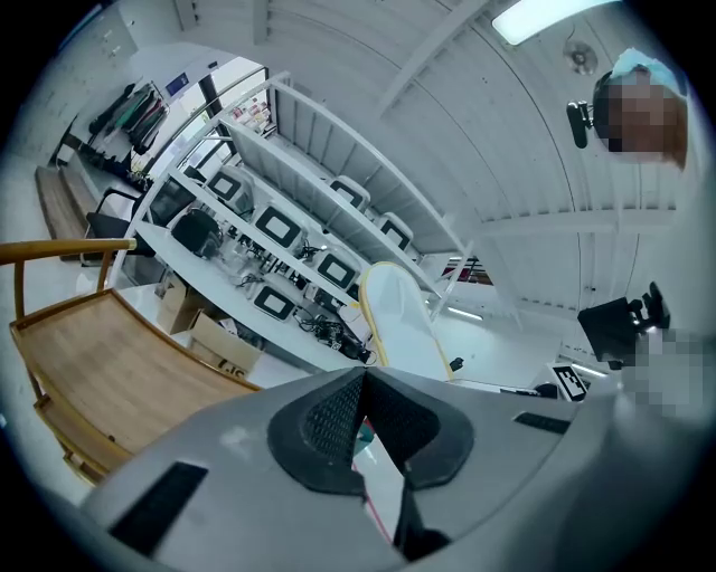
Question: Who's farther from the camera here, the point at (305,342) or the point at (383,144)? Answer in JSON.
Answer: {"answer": "point at (383,144)"}

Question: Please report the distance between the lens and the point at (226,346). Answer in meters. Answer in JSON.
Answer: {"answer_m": 0.74}

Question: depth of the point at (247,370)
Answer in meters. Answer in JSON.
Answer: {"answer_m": 0.79}

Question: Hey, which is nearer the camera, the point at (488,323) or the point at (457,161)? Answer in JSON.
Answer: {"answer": "point at (457,161)"}

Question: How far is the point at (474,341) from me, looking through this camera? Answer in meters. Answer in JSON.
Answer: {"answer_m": 3.96}

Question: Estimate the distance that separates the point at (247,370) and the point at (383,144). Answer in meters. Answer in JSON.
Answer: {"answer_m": 2.34}

